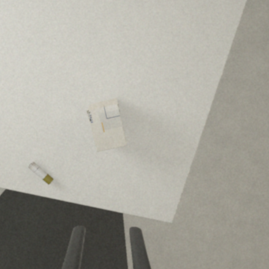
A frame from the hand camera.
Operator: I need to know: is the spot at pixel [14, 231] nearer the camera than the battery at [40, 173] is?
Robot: No.
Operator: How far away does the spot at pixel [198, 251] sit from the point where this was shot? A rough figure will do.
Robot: 1282 mm.
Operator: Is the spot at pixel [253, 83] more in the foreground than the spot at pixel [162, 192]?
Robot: No.
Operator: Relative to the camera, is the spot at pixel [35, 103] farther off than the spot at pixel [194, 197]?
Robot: No.
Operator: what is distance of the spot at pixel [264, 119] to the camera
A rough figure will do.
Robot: 1126 mm.
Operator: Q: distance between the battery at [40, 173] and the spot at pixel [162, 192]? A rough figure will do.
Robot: 232 mm.
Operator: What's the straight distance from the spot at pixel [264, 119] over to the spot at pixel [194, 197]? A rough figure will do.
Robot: 470 mm.
